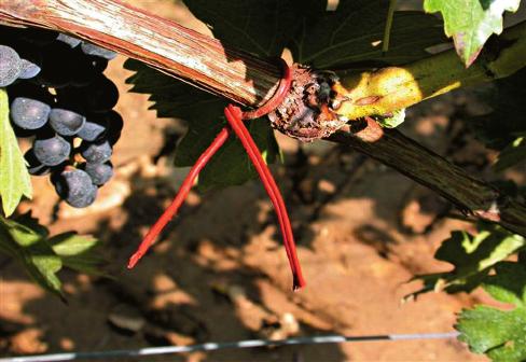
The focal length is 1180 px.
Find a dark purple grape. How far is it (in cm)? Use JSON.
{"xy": [75, 188], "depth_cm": 37.8}
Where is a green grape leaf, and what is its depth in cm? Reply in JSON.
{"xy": [203, 127], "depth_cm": 39.0}
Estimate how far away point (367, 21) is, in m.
0.362
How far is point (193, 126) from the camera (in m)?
0.390
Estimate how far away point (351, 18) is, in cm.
36.4
